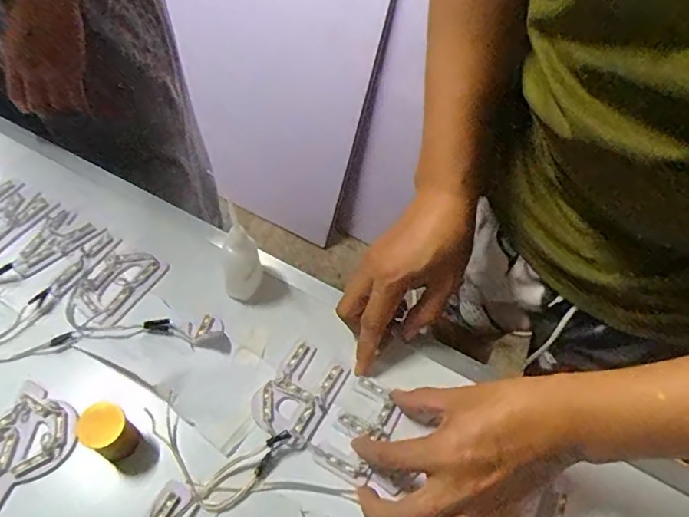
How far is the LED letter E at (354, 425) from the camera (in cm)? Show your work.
Opposite edges: (359, 377), (359, 485)
Real size ≈ 8.6 cm
Size in the image = 485 - 377 = 108 px
Focal length ≈ 510 px
Depth = focal length × real size / size in the image = 510 × 8.6 / 108 = 40.6 cm
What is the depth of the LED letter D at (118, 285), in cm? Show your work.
Opposite edges: (149, 253), (76, 328)
Real size ≈ 9.7 cm
Size in the image = √((149 - 76)² + (328 - 253)²) = 105 px
Depth = focal length × real size / size in the image = 510 × 9.7 / 105 = 47.1 cm
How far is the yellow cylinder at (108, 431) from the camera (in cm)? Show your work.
Opposite edges: (81, 413), (136, 447)
Real size ≈ 4.9 cm
Size in the image = √((136 - 81)² + (447 - 413)²) = 65 px
Depth = focal length × real size / size in the image = 510 × 4.9 / 65 = 38.4 cm
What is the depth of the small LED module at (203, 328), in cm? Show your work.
Opposite edges: (209, 315), (197, 338)
Real size ≈ 2.4 cm
Size in the image = √((209 - 197)² + (338 - 315)²) = 26 px
Depth = focal length × real size / size in the image = 510 × 2.4 / 26 = 47.1 cm
